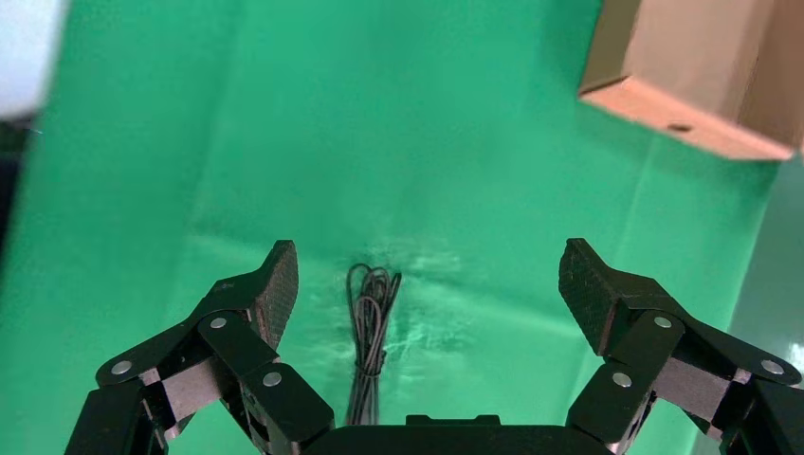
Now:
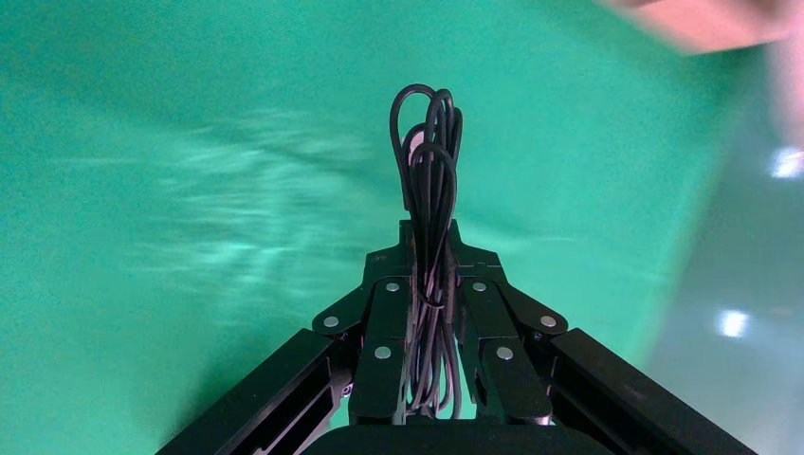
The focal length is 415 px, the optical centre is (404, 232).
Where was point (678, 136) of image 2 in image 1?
[726, 226]
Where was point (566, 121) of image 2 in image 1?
[626, 228]
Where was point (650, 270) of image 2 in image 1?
hidden
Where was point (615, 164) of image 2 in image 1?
[672, 257]
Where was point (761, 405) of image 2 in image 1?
out of view
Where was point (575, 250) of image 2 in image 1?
hidden
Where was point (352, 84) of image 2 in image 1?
[453, 223]
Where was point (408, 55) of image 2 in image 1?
[494, 195]
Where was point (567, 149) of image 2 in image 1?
[628, 250]
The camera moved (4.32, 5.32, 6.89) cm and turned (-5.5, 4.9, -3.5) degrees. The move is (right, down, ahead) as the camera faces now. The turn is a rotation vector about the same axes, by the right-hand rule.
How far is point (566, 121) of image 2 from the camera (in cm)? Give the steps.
Same point in image 1: (626, 228)
Lens distortion: small
With the camera's turn undone = (626, 228) rotated by (5.5, -4.9, 3.5) degrees = (584, 201)
Shift in y = 201 - 121 = 80 px
Pixels from centre = 201 - 232 = -31 px
Depth = (focal length · move down - pixels from centre · move ahead) / shift = (415 · 5.32 - (-31) · 6.89) / 80 = (2207.8 - (-213.59)) / 80 = 2421.39 / 80 = 30.3 cm
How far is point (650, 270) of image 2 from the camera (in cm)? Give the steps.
Same point in image 1: hidden, so can't triangulate
Depth by eye ≈ 35.7 cm
